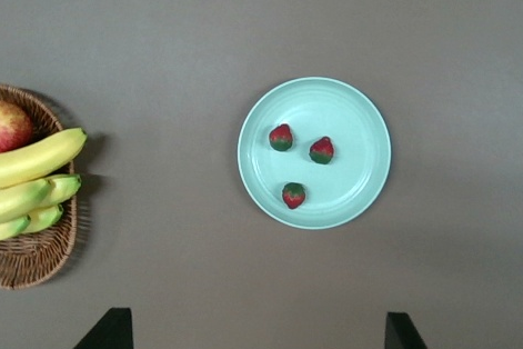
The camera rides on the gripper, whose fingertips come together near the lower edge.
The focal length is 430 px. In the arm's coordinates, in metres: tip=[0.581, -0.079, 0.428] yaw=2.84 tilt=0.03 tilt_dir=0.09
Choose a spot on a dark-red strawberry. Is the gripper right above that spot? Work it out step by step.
Dark-red strawberry: pixel (279, 136)
Spot straight below the gripper: (287, 190)
Error right in the picture ~ -0.009 m
Error up in the picture ~ 0.072 m
Picture right, in the arm's axes = (cos(yaw), sin(yaw)) = (cos(2.84), sin(2.84)) = (-0.955, 0.297)
Picture up, in the arm's axes = (-sin(yaw), cos(yaw)) = (-0.297, -0.955)
Move = error right * picture right + error up * picture up = -0.009 * (-0.955, 0.297) + 0.072 * (-0.297, -0.955) = (-0.013, -0.071) m
New position = tip + move = (0.581, -0.079) + (-0.013, -0.071) = (0.568, -0.150) m
Length of the move = sqrt((-0.013)**2 + (-0.071)**2) = 0.072 m
Lined up (within 0.02 m)? 0.072 >= 0.02, so no
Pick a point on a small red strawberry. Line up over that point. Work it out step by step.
Small red strawberry: pixel (294, 191)
Spot straight below the gripper: (287, 190)
Error right in the picture ~ 0.010 m
Error up in the picture ~ -0.001 m
Picture right, in the arm's axes = (cos(yaw), sin(yaw)) = (cos(2.84), sin(2.84)) = (-0.955, 0.297)
Picture up, in the arm's axes = (-sin(yaw), cos(yaw)) = (-0.297, -0.955)
Move = error right * picture right + error up * picture up = 0.010 * (-0.955, 0.297) + (-0.001) * (-0.297, -0.955) = (-0.009, 0.004) m
New position = tip + move = (0.581, -0.079) + (-0.009, 0.004) = (0.572, -0.075) m
Length of the move = sqrt((-0.009)**2 + 0.004**2) = 0.010 m
Lined up to begin with (within 0.02 m)? 0.010 < 0.02, so yes
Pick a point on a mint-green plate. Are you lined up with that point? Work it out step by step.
Mint-green plate: pixel (319, 107)
Spot straight below the gripper: (287, 190)
Error right in the picture ~ 0.044 m
Error up in the picture ~ 0.109 m
Picture right, in the arm's axes = (cos(yaw), sin(yaw)) = (cos(2.84), sin(2.84)) = (-0.955, 0.297)
Picture up, in the arm's axes = (-sin(yaw), cos(yaw)) = (-0.297, -0.955)
Move = error right * picture right + error up * picture up = 0.044 * (-0.955, 0.297) + 0.109 * (-0.297, -0.955) = (-0.074, -0.091) m
New position = tip + move = (0.581, -0.079) + (-0.074, -0.091) = (0.507, -0.170) m
Length of the move = sqrt((-0.074)**2 + (-0.091)**2) = 0.117 m
Lined up (within 0.02 m)? 0.117 >= 0.02, so no
